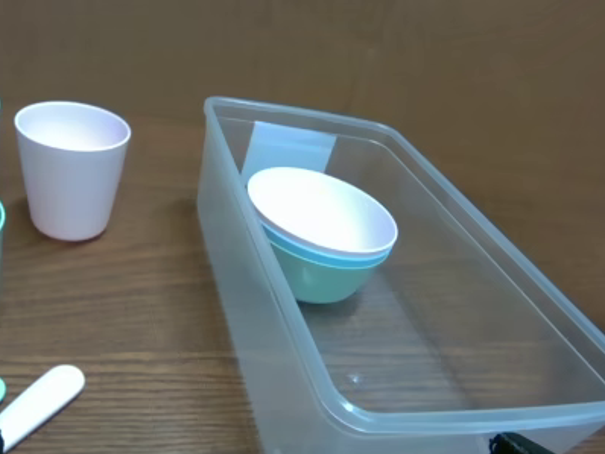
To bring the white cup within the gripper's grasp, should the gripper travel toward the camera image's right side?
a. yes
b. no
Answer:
b
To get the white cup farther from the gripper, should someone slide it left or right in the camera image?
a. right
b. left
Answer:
b
